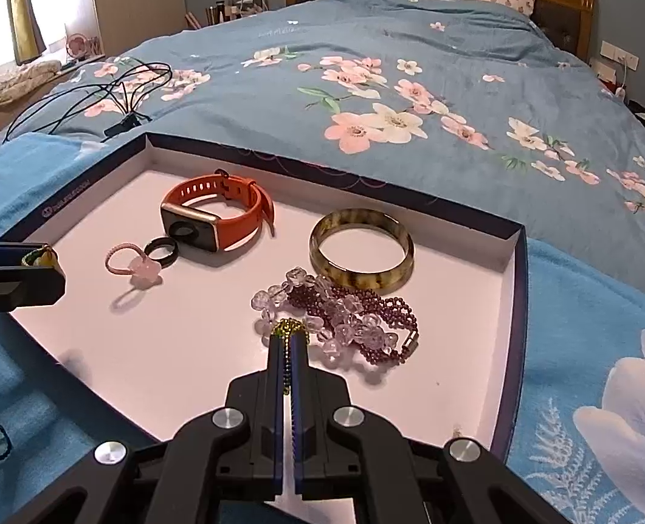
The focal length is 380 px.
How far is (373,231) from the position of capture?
238 millimetres

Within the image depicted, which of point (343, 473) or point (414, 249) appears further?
point (414, 249)

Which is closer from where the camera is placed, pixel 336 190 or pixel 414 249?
pixel 414 249

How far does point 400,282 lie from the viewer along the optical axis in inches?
8.21

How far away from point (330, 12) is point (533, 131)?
1129mm

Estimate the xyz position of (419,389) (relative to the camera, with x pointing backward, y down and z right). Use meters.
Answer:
(-0.162, 0.059, 0.046)

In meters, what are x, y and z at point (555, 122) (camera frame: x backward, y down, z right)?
(-0.688, -0.309, 0.542)

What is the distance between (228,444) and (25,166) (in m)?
0.41

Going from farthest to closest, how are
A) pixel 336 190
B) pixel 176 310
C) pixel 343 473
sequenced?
1. pixel 336 190
2. pixel 176 310
3. pixel 343 473

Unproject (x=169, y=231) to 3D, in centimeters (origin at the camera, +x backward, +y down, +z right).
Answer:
(-22.0, -1.9, -9.5)

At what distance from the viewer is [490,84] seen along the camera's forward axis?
814 millimetres

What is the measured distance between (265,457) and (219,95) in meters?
0.57

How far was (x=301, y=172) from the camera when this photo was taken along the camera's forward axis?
0.25 metres

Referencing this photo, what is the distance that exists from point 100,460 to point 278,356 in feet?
0.20

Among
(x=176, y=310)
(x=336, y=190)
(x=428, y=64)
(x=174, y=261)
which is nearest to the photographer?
(x=176, y=310)

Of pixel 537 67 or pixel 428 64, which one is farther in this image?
pixel 537 67

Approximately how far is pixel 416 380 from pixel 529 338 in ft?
0.24

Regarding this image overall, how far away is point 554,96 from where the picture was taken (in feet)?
2.66

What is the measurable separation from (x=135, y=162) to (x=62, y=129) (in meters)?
0.54

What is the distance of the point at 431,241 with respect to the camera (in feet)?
0.75

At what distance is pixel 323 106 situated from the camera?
1.609 feet

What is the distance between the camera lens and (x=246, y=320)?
0.613 ft

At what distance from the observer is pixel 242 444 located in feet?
0.24
